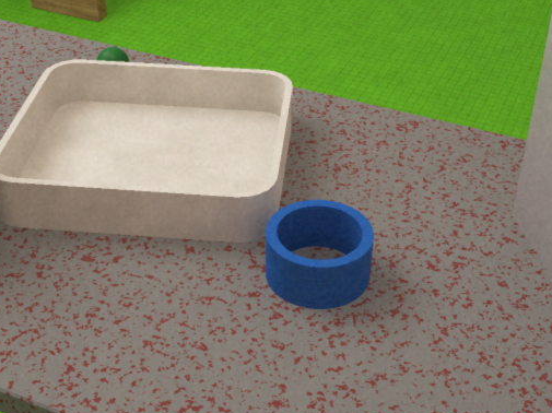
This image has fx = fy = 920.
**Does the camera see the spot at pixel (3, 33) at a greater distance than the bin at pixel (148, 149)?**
Yes.

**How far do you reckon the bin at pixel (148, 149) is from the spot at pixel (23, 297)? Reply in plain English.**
Around 10 inches, point to point.

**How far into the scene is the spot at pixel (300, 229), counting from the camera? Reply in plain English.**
Roughly 34 inches from the viewpoint.

